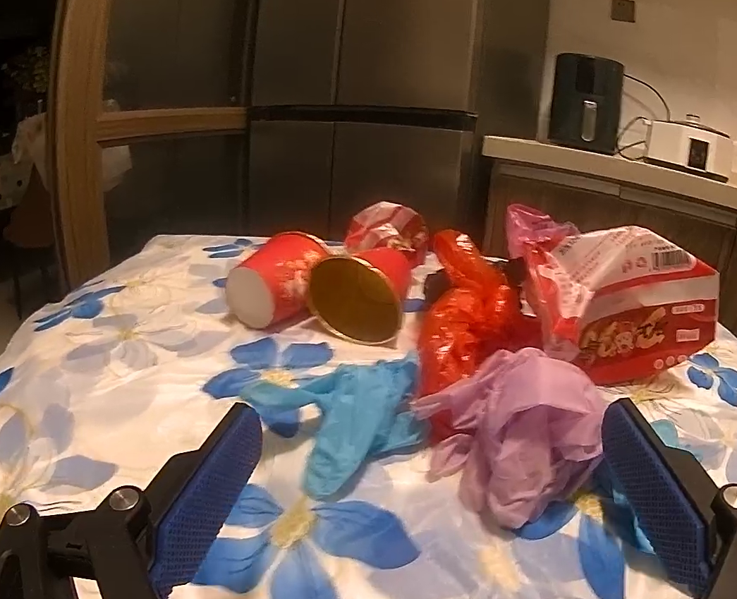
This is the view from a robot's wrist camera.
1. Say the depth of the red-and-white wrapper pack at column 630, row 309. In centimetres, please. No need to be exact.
about 26cm
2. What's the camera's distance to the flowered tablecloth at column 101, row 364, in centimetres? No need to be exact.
about 26cm
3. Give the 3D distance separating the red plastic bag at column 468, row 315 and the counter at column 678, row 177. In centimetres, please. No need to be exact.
about 81cm
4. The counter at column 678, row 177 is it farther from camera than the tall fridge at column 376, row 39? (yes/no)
no
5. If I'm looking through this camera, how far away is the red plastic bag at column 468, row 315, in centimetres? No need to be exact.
about 27cm
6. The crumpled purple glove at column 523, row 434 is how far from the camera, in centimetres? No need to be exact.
about 18cm
